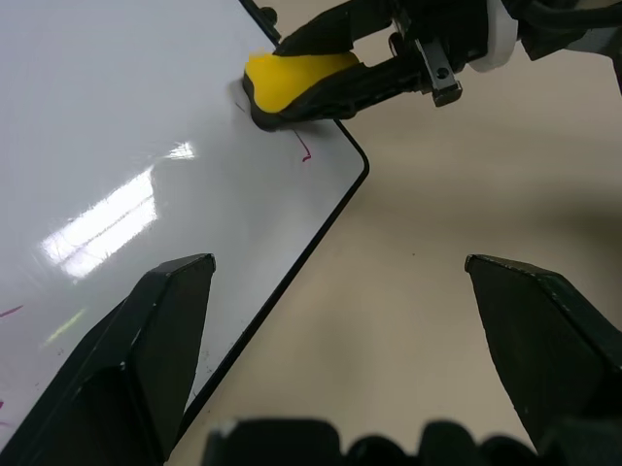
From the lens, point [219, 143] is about 197 millimetres away.
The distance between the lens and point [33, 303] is 125 millimetres.
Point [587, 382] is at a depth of 61 millimetres.
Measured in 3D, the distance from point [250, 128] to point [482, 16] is 125 millimetres.
